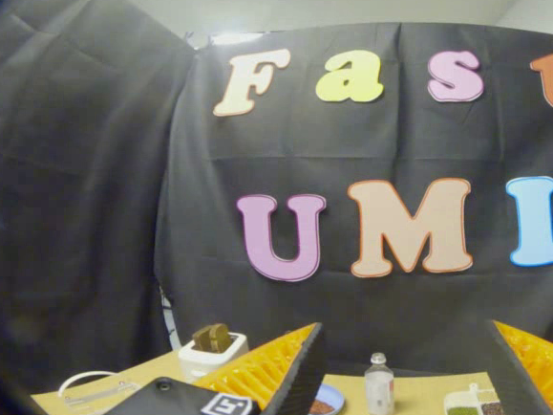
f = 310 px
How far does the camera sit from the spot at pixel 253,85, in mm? Around 1164 mm.
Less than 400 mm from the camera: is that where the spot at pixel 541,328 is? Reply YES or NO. NO.
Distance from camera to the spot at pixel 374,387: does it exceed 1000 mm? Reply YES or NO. NO.
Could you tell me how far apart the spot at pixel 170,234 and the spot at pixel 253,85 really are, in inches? Around 28.6 in.
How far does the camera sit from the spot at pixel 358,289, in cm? Around 89.2 cm.
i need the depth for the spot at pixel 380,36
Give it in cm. Around 99.7 cm.
